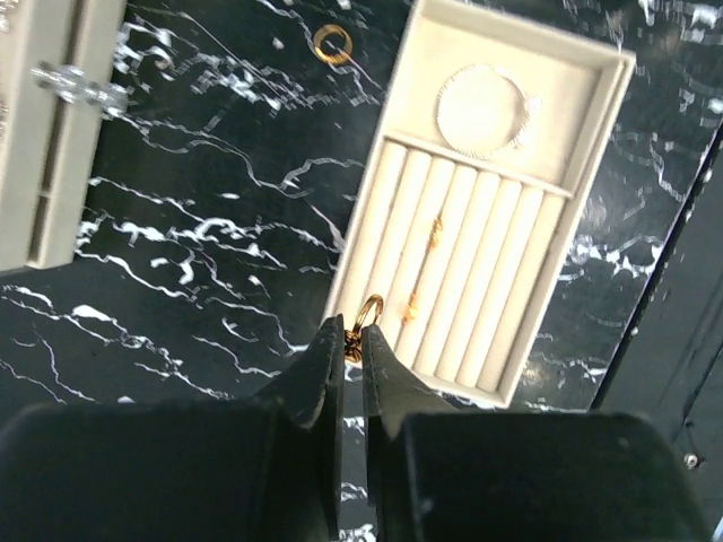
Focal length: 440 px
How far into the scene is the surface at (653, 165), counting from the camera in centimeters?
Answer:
29.1 centimeters
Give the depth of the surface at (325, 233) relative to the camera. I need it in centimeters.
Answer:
30.1 centimeters
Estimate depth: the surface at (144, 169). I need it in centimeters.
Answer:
29.5 centimeters
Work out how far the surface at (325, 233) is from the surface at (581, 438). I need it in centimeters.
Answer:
27.5 centimeters
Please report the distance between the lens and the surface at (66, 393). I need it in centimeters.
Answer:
32.2 centimeters
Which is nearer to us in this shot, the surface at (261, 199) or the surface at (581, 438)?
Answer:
the surface at (581, 438)
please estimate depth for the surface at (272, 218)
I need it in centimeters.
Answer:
29.9 centimeters
